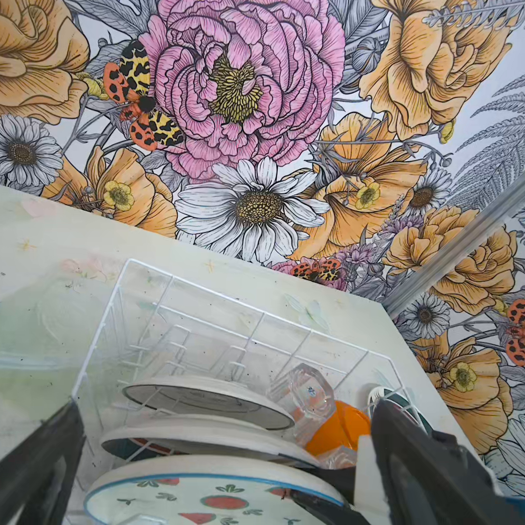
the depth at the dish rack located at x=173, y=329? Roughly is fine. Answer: 19 inches.
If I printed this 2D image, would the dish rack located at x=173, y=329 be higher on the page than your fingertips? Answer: Yes.
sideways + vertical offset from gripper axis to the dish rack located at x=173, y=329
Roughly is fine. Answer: Left 3 inches, then down 9 inches.
